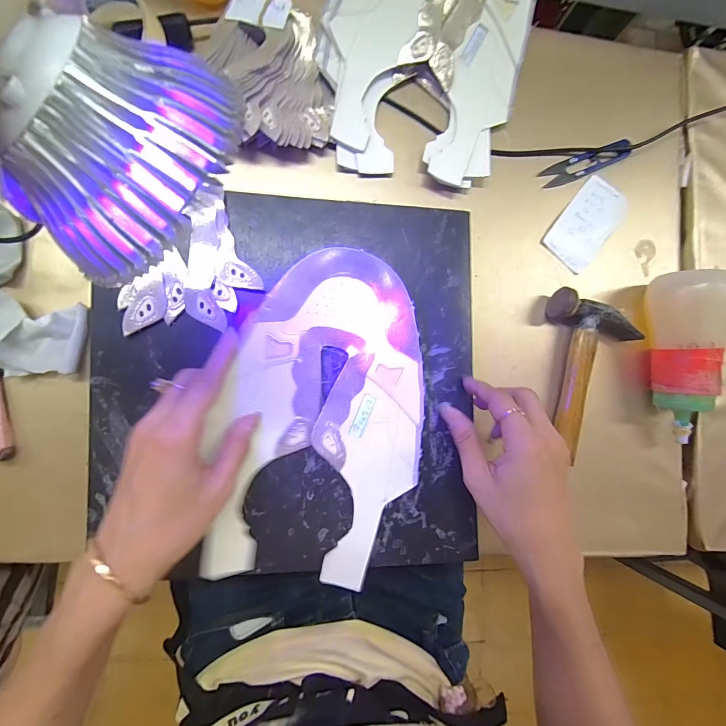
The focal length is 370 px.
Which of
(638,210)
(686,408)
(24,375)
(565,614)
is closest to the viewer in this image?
(565,614)

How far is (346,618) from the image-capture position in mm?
344

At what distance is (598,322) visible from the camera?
1.117 ft

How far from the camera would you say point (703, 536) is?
1.192 feet

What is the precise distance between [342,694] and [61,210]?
1.184ft

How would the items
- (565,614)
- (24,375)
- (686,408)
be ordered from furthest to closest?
(686,408) > (24,375) > (565,614)

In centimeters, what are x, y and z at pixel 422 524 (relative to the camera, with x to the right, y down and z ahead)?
(5.0, 13.6, 30.8)

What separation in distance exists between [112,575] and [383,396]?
206 millimetres

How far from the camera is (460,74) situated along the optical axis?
0.34 m

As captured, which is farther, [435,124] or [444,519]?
[435,124]

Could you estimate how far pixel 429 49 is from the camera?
0.34m

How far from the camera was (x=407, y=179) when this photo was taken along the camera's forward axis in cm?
35.0

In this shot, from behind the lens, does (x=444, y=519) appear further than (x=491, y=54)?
No

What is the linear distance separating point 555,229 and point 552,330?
4.01 inches

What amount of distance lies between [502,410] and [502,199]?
215mm

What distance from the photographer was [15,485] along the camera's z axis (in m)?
0.29

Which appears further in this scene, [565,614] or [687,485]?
[687,485]

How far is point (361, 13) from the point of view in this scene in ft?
1.05

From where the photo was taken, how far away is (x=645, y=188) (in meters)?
0.38

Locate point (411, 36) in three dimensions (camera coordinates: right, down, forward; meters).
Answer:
(0.044, -0.294, 0.331)

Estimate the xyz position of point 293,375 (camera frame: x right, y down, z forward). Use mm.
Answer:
(-55, 10, 292)

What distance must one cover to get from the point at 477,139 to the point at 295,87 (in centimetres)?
17.3

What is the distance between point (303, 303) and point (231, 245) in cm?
7.6
